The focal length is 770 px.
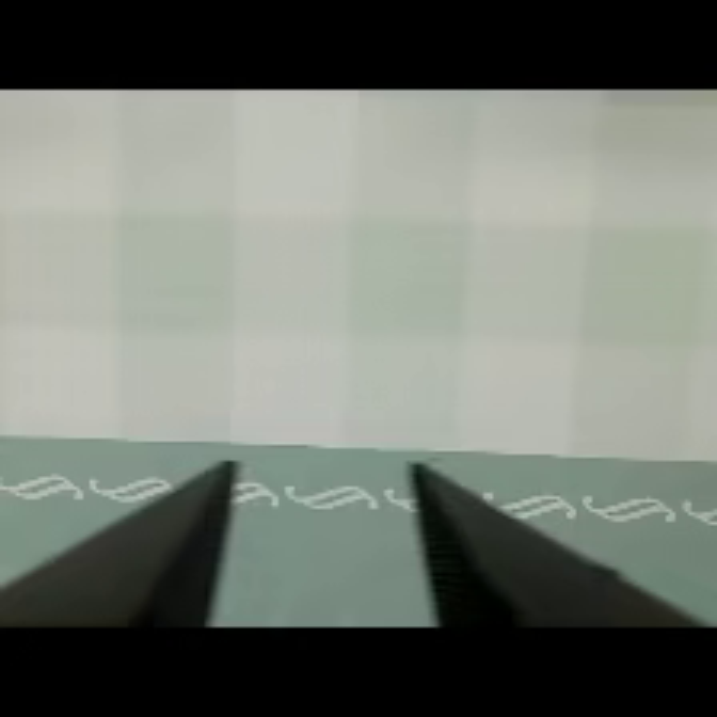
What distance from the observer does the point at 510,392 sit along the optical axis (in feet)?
0.863

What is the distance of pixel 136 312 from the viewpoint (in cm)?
26.4

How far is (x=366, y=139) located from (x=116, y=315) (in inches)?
4.06

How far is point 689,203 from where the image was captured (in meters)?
0.251

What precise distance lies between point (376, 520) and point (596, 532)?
7.8cm

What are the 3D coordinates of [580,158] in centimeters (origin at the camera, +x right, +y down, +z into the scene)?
(8.0, -6.9, 25.0)

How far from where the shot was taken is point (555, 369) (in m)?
0.261

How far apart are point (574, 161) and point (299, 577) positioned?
0.171 m

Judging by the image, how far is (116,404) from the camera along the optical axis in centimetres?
26.9

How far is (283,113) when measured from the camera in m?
0.252

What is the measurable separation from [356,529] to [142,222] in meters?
0.130

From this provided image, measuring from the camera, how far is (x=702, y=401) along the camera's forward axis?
261mm

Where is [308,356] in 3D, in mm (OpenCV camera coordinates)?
(-9, -5, 264)

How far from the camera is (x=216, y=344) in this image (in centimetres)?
26.5

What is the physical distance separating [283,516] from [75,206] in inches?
5.06

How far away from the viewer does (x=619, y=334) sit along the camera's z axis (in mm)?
259

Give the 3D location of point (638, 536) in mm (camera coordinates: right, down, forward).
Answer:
(107, 58, 270)

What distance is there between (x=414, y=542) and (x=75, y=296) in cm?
14.6
